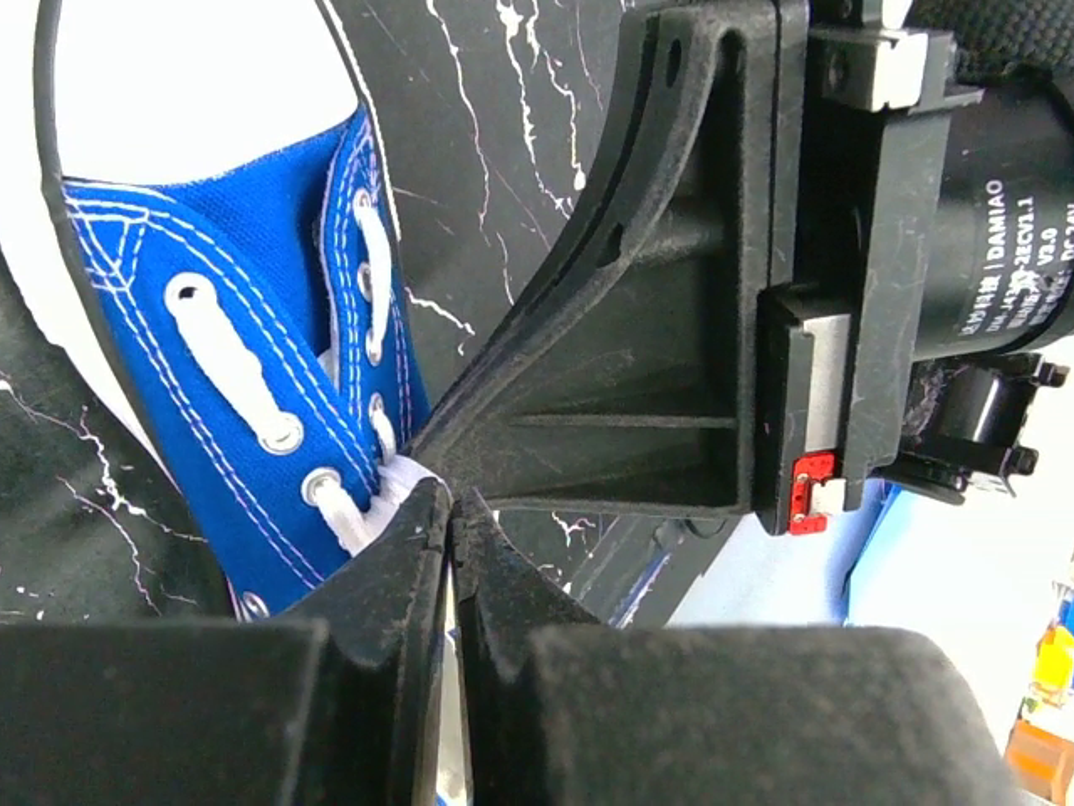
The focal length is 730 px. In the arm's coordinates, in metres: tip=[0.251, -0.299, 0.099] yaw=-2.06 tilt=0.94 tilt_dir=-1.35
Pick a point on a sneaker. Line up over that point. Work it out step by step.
Sneaker: at (182, 150)
Where the gripper would land: (363, 461)
Error right in the image ≈ -0.029 m
Error up in the image ≈ 0.067 m
Image right, in the arm's axes = (cos(yaw), sin(yaw)) = (cos(-2.06), sin(-2.06)) = (-0.470, -0.883)
Image up, in the arm's axes = (-sin(yaw), cos(yaw)) = (0.883, -0.470)
Move = error right × image right + error up × image up = -0.029 × (-0.470, -0.883) + 0.067 × (0.883, -0.470) = (0.073, -0.006) m
Goal = tip + move = (0.251, -0.299) + (0.073, -0.006) = (0.324, -0.305) m
Length of the move = √(0.073² + (-0.006)²) = 0.073 m
Already lined up (within 0.02 m)? 0.073 ≥ 0.02, so no
